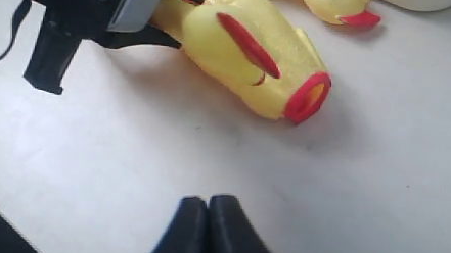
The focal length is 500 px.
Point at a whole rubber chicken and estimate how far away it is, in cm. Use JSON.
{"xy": [261, 57], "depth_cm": 38.2}
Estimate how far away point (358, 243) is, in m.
0.369
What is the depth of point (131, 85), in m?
0.487
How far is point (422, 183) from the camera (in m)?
0.390
